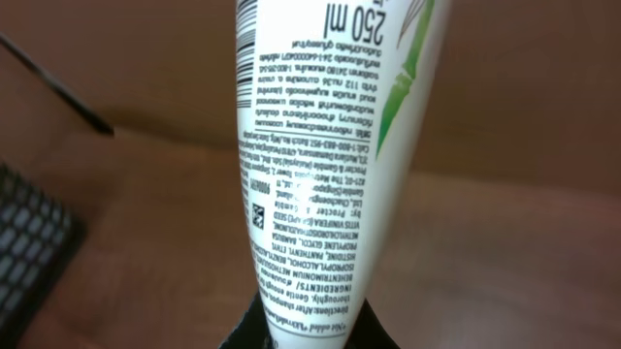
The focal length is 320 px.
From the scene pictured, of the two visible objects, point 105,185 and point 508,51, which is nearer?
point 508,51

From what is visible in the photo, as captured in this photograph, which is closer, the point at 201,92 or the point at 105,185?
the point at 201,92

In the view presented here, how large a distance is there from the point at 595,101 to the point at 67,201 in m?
0.904

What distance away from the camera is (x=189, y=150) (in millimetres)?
668

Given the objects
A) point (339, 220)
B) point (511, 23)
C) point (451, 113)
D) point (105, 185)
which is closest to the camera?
point (339, 220)

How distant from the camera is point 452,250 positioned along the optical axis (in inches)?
15.61

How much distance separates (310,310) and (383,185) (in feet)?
0.092

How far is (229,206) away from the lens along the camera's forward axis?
544 millimetres

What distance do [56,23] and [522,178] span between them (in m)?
0.760

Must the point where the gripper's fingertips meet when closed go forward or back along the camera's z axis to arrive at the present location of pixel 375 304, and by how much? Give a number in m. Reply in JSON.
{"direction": "forward", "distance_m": 0.290}

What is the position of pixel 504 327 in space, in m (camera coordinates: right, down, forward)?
(0.211, 0.166, 0.335)

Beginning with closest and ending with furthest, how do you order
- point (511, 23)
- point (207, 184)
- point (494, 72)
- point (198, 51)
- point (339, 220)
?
point (339, 220)
point (511, 23)
point (494, 72)
point (198, 51)
point (207, 184)

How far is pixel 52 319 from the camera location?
508 mm

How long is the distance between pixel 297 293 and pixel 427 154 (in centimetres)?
43.0

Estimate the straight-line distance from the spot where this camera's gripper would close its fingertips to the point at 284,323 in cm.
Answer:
3.2

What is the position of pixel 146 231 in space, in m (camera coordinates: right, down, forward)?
(-0.293, 0.105, 0.567)

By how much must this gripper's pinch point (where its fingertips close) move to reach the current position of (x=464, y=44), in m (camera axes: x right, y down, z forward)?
(0.152, -0.160, 0.208)

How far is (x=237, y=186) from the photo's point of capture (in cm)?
56.9

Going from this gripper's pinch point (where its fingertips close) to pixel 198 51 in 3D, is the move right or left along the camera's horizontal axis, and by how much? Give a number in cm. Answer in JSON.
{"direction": "left", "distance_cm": 15.6}

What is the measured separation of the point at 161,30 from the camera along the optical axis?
440mm

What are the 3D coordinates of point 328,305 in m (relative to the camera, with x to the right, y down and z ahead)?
(0.004, 0.026, 0.060)

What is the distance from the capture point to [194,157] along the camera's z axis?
0.651 metres

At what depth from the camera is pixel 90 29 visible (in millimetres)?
497

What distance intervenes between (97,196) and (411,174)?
2.097 ft

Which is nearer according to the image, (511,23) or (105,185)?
(511,23)

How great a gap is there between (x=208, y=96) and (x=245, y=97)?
505mm

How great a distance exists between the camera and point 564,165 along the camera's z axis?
0.378 m
